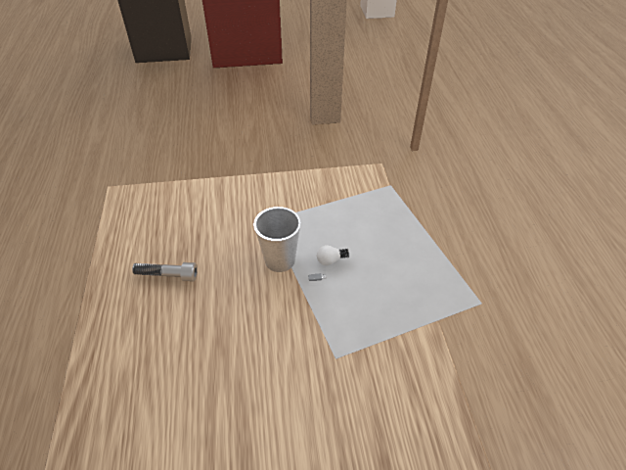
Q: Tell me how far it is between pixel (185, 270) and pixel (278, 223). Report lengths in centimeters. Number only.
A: 17
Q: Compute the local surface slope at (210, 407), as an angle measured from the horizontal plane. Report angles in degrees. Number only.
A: 0
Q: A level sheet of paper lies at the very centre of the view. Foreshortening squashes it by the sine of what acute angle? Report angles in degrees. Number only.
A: 48
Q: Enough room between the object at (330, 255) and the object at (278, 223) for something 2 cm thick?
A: Yes.
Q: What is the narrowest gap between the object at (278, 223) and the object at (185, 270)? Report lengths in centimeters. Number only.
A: 11
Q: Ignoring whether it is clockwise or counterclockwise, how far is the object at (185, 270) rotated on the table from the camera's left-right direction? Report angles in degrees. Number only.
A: 4
